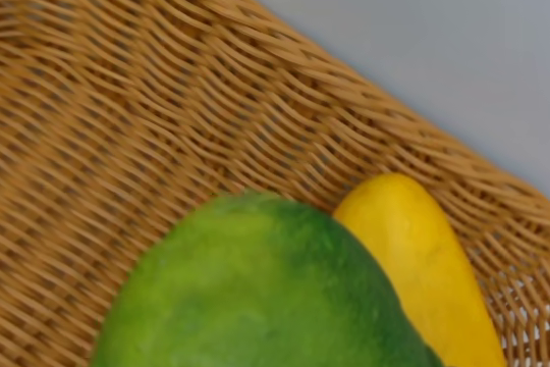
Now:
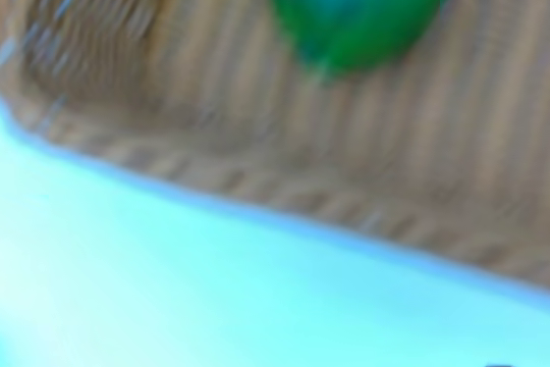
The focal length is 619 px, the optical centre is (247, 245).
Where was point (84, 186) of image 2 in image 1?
out of view
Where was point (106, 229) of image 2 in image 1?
out of view
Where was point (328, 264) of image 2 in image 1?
out of view
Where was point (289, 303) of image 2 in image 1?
out of view
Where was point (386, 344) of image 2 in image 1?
out of view
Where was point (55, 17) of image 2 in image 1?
out of view
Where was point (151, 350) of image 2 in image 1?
out of view
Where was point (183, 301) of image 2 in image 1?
out of view
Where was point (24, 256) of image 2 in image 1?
out of view
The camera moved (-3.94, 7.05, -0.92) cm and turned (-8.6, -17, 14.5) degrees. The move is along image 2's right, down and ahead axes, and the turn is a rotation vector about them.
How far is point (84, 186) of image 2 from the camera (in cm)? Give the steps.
Same point in image 1: out of view, so can't triangulate
Depth ~ 27.3 cm
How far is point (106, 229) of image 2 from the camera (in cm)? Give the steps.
Same point in image 1: out of view, so can't triangulate
Depth ~ 27.0 cm
